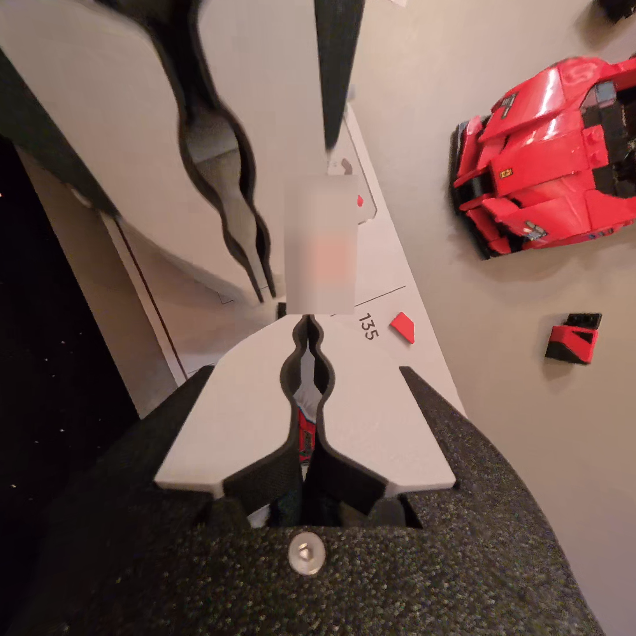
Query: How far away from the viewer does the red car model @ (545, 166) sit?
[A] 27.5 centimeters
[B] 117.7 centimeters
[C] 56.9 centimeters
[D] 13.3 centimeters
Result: [D] 13.3 centimeters
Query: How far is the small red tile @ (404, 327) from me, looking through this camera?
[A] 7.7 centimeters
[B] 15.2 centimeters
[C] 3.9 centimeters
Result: [B] 15.2 centimeters
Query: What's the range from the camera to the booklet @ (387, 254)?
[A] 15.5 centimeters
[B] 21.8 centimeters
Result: [A] 15.5 centimeters
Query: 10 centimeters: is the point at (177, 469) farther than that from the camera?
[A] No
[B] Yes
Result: [A] No
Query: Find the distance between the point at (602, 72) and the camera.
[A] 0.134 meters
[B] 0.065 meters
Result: [A] 0.134 meters
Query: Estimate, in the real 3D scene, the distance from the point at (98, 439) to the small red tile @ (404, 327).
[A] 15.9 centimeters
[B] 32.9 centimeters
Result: [A] 15.9 centimeters
